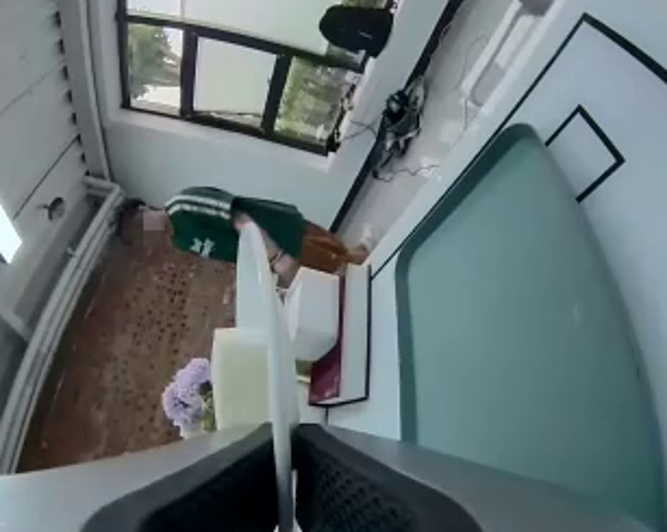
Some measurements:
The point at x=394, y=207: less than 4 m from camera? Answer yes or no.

yes

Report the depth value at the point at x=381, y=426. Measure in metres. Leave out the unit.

0.40

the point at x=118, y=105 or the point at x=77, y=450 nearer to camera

point at x=77, y=450

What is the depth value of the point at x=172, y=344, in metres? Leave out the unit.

2.86

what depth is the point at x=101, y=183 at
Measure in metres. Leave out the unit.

2.99

